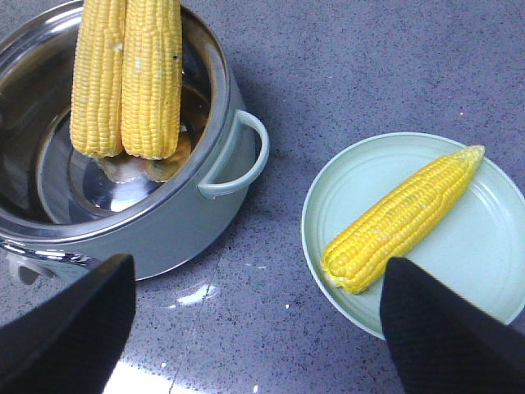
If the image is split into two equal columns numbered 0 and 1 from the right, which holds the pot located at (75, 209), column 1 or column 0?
Column 1

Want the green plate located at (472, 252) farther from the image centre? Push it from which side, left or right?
Left

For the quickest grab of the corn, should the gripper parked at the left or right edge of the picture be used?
Right

